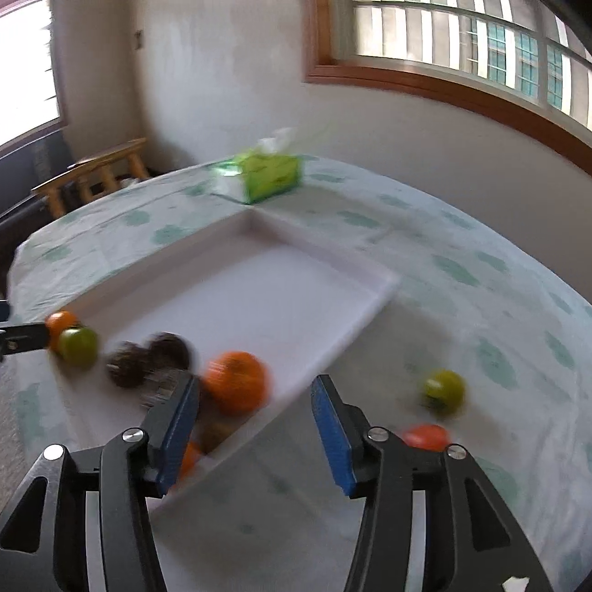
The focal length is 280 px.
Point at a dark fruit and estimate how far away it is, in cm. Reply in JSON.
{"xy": [168, 350], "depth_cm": 18.5}
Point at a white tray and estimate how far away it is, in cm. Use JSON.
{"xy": [252, 282], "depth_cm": 27.8}
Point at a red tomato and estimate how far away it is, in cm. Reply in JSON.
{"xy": [426, 436], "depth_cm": 13.4}
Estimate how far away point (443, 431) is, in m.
0.134
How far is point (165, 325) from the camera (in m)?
0.242
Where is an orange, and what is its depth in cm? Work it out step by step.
Position in the image: (237, 379)
Edge pixels: (222, 354), (255, 410)
Size in pixels = sqrt((255 - 222)^2 + (410 - 354)^2) = 65 px
Physical size: about 4.0 cm
Depth = focal length * physical size / size in pixels = 280 * 4.0 / 65 = 17.2 cm
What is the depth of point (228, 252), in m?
0.319
